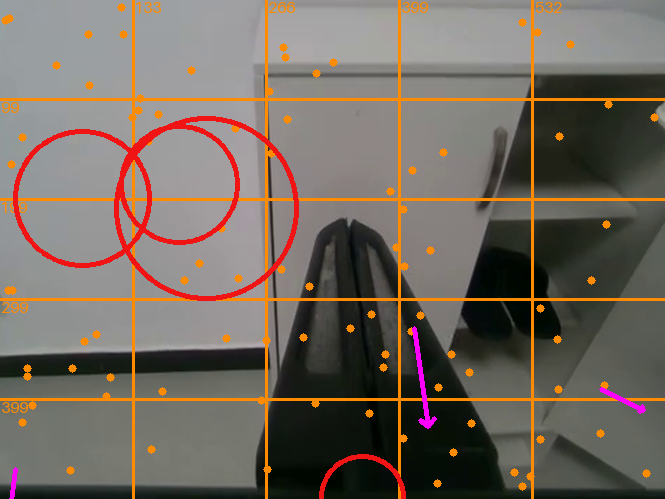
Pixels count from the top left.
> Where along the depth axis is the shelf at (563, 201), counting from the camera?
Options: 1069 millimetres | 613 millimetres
613 millimetres
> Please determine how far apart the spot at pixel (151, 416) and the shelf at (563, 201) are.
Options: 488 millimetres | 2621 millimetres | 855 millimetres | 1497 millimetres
855 millimetres
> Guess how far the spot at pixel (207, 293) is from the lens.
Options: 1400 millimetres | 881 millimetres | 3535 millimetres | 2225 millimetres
881 millimetres
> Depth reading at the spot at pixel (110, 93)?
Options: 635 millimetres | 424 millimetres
635 millimetres
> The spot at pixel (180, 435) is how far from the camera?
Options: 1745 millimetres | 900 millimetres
900 millimetres
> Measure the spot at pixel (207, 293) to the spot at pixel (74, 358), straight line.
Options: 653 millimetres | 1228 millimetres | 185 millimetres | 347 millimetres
347 millimetres
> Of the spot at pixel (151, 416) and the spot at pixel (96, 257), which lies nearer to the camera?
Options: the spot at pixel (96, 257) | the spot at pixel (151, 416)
the spot at pixel (96, 257)
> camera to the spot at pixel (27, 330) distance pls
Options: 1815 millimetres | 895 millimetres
895 millimetres
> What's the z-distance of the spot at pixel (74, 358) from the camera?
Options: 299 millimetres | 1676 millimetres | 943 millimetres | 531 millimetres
943 millimetres
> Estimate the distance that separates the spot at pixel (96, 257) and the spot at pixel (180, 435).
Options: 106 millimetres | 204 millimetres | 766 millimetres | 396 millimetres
396 millimetres
